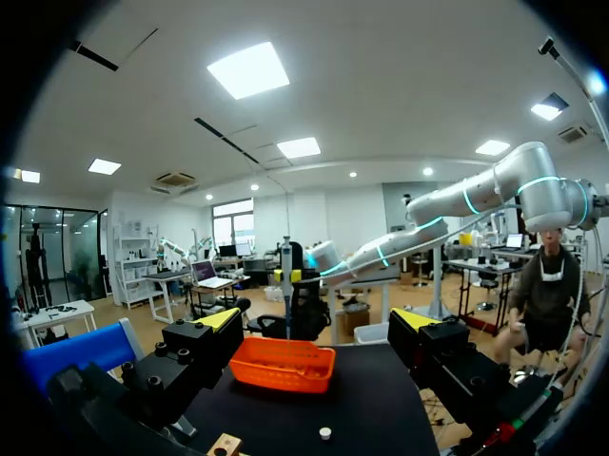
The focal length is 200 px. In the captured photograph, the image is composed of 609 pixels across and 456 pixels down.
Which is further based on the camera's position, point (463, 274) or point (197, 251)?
point (197, 251)

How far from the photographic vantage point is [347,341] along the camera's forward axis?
79.91 inches

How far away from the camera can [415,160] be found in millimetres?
3493

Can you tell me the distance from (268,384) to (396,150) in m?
3.84

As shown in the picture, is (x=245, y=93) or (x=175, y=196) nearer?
(x=245, y=93)

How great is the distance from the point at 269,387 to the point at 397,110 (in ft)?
9.18

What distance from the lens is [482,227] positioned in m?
4.00

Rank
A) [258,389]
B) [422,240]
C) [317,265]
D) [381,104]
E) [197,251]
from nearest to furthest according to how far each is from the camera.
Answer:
[258,389], [422,240], [317,265], [381,104], [197,251]

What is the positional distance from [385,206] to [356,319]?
377.9cm

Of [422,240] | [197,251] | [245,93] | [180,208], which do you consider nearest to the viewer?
[422,240]

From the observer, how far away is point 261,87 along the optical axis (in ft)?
4.80

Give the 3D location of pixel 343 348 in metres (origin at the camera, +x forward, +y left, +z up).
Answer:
(0.637, -0.104, -0.393)

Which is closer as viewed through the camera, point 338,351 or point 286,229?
point 338,351

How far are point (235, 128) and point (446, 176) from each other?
200.97 inches

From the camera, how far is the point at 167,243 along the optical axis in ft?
7.25

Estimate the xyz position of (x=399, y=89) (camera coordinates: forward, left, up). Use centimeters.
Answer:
(159.7, -90.5, 159.3)

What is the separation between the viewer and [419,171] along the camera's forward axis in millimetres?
4209

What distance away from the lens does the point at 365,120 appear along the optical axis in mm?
2306

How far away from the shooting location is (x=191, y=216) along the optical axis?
17.257 feet

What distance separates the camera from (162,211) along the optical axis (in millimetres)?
4079

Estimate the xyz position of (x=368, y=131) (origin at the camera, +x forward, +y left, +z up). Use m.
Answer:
(2.624, -0.798, 1.574)

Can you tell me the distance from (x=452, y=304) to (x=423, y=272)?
1.64 metres

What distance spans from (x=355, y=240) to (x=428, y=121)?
11.720 feet
